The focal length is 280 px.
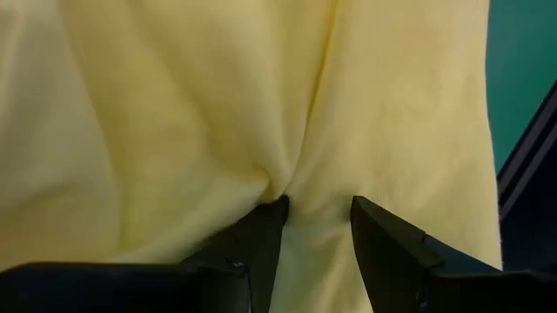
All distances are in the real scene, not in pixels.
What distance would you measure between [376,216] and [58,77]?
96 millimetres

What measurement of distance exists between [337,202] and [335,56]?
0.168ft

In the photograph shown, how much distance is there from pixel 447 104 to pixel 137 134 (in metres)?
0.113

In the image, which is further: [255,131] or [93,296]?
[255,131]

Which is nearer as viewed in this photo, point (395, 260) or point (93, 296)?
point (93, 296)

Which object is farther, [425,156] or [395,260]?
[425,156]

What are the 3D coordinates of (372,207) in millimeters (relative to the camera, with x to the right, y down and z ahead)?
(30, 16, 92)

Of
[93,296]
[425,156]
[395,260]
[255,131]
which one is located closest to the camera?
[93,296]

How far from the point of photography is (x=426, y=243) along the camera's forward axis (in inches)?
2.62

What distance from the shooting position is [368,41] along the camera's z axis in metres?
0.094

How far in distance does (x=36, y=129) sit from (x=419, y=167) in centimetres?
12.7

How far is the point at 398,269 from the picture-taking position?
2.64 inches

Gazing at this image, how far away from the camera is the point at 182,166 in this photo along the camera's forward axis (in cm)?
8.8

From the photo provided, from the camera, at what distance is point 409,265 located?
62mm

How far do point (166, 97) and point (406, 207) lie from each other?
3.91 inches

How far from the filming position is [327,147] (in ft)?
0.327

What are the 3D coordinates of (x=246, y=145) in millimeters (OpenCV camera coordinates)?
(-11, -4, 91)

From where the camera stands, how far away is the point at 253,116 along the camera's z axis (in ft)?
0.287

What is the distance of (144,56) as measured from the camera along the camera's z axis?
0.266 feet

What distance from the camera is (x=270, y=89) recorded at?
0.088 meters

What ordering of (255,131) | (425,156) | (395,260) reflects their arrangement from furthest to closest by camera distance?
(425,156)
(255,131)
(395,260)

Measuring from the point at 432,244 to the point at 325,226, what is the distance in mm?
45

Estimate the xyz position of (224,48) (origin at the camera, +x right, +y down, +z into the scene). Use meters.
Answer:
(-0.016, -0.032, 0.081)
